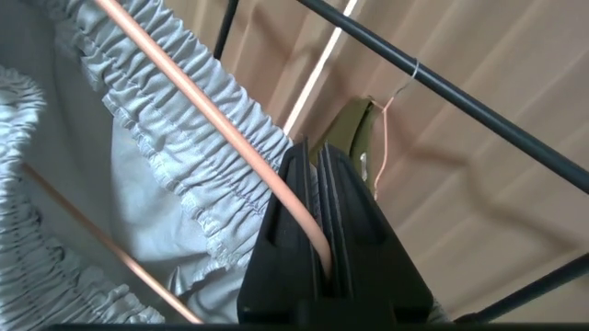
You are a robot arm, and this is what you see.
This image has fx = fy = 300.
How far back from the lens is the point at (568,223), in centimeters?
Roughly 56.0 cm.

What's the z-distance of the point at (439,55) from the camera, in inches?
About 21.6 in from the camera.

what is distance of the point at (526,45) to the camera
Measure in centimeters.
The depth is 48.1 cm.

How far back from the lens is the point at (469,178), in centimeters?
Somewhere near 61.8 cm.

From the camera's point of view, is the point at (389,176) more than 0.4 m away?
yes

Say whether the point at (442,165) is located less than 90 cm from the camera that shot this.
yes

